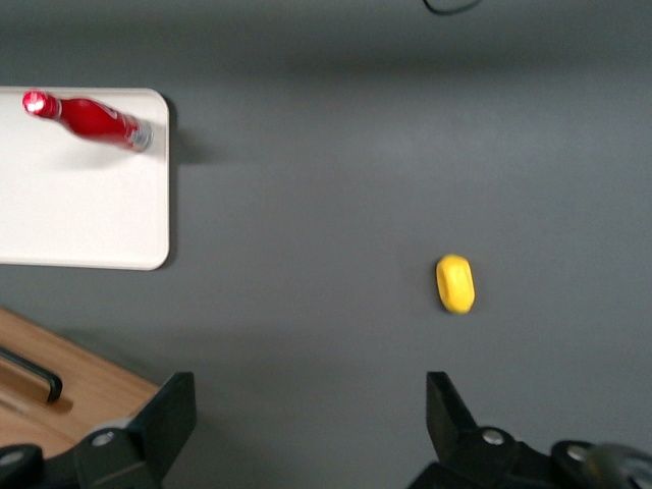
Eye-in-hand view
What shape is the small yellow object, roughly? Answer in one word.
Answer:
Oval
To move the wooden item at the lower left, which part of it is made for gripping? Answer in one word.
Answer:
Handle
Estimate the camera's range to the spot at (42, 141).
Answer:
About 0.591 meters
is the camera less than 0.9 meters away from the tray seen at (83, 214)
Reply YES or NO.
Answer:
YES
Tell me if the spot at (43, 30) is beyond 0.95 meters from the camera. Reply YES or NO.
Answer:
NO
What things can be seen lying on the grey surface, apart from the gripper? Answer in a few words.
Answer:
White tray, red bottle, yellow object, wooden item with handle
